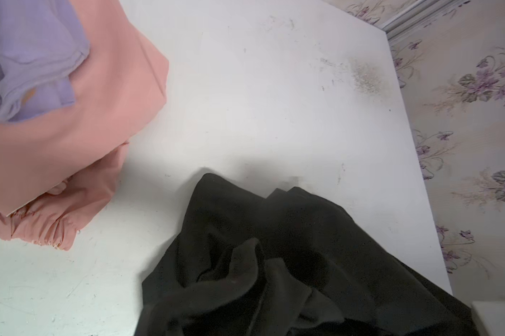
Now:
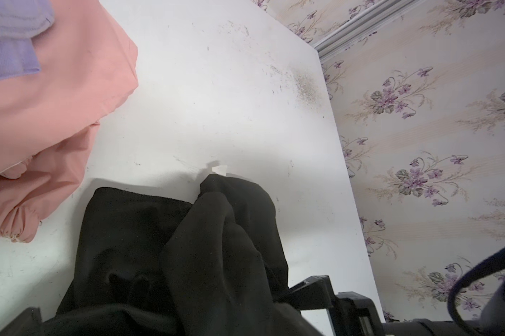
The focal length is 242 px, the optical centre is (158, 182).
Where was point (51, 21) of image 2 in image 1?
[86, 53]
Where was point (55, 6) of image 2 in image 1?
[91, 37]
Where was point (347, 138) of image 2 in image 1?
[425, 132]
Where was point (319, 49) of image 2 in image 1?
[388, 30]
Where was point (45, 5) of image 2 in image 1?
[81, 40]
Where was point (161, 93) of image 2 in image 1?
[193, 104]
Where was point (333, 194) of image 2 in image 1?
[399, 200]
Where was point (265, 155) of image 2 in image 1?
[309, 159]
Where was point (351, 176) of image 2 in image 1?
[428, 177]
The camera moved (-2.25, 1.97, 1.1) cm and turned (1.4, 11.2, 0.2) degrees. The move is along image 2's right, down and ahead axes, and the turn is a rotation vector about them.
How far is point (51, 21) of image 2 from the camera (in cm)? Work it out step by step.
In image 1: (86, 53)
Lens distortion: small, but non-square pixels can throw off triangulation
Depth by eye ≈ 21.0 cm
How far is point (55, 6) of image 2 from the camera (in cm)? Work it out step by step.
In image 1: (91, 37)
Lens distortion: small, but non-square pixels can throw off triangulation
Depth by eye ≈ 22.8 cm
